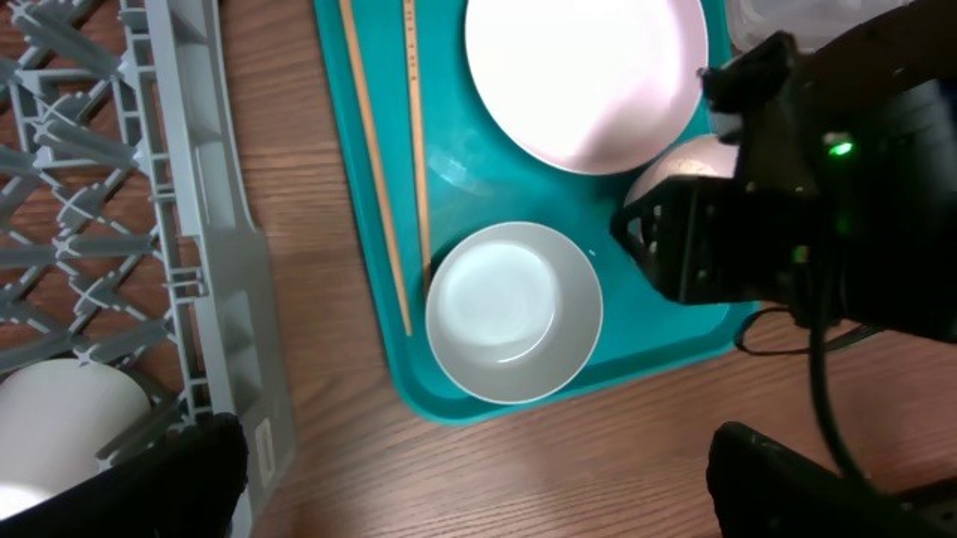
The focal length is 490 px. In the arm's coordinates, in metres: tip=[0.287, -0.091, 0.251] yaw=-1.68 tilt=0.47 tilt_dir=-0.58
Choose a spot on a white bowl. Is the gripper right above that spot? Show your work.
White bowl: at (513, 305)
Where the gripper would land: (397, 301)
Gap right in the image ≈ 0.085 m
Gap up in the image ≈ -0.005 m
Image right, in the arm's axes = (cos(yaw), sin(yaw)) = (cos(-1.68), sin(-1.68)) = (-0.109, -0.994)
Image up, in the arm's axes = (-sin(yaw), cos(yaw)) = (0.994, -0.109)
Move = gap right * image right + gap up * image up = 0.085 * (-0.109, -0.994) + (-0.005) * (0.994, -0.109) = (-0.014, -0.084) m
Target = tip + move = (0.287, -0.091) + (-0.014, -0.084) = (0.273, -0.175) m
Distance to move = sqrt((-0.014)^2 + (-0.084)^2) = 0.085 m
Lined up (within 0.02 m)? 0.085 >= 0.02, so no
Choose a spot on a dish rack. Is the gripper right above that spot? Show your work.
Dish rack: at (154, 169)
Where the gripper would land: (397, 301)
Gap right in the image ≈ -0.147 m
Gap up in the image ≈ 0.084 m
Image right, in the arm's axes = (cos(yaw), sin(yaw)) = (cos(-1.68), sin(-1.68)) = (-0.109, -0.994)
Image up, in the arm's axes = (-sin(yaw), cos(yaw)) = (0.994, -0.109)
Move = gap right * image right + gap up * image up = -0.147 * (-0.109, -0.994) + 0.084 * (0.994, -0.109) = (0.100, 0.137) m
Target = tip + move = (0.287, -0.091) + (0.100, 0.137) = (0.387, 0.046) m
Distance to move = sqrt(0.100^2 + 0.137^2) = 0.170 m
Lined up (within 0.02 m)? 0.170 >= 0.02, so no
